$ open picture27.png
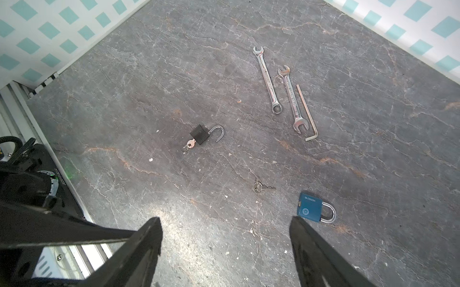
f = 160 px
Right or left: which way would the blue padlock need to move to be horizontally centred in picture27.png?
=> Left.
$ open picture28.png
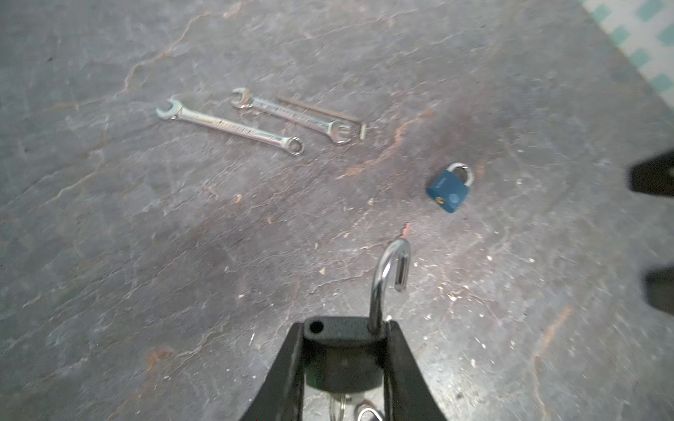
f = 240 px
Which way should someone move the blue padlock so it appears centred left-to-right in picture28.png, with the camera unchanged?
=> Left.
